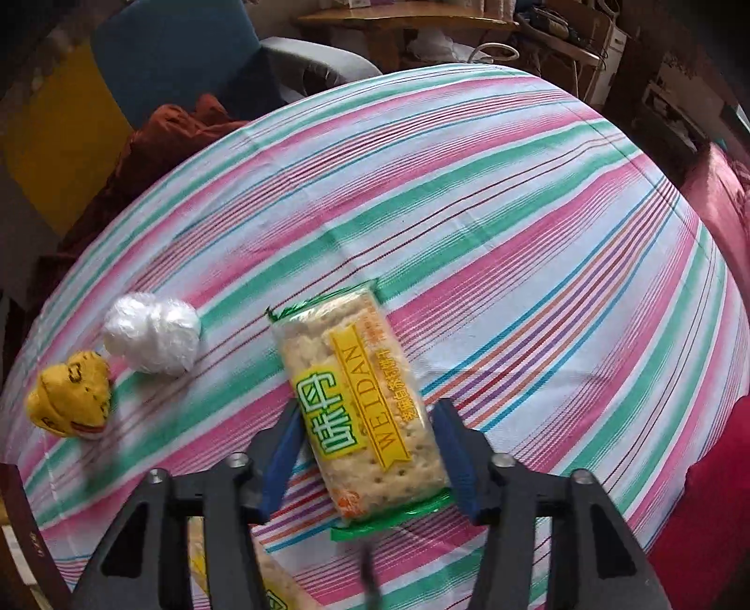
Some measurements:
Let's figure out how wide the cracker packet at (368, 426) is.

The breadth of the cracker packet at (368, 426) is about 5 cm.

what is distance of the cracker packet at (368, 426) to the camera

The estimated depth of the cracker packet at (368, 426) from the camera is 11 cm.

